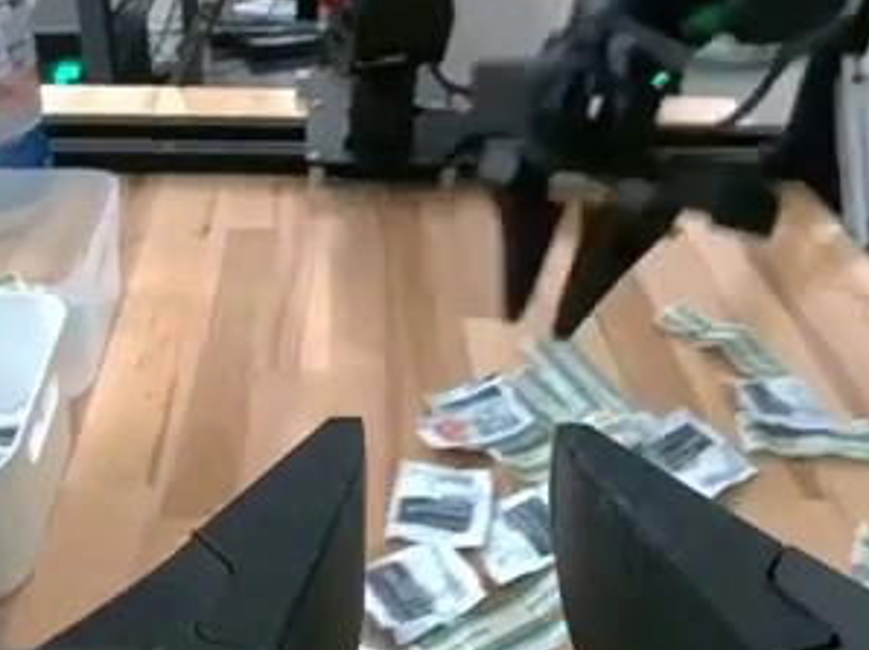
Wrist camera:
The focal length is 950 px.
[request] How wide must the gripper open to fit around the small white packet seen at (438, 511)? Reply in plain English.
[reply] That'd be about 5.0 cm.
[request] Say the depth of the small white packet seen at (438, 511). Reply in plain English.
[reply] 47.3 cm.
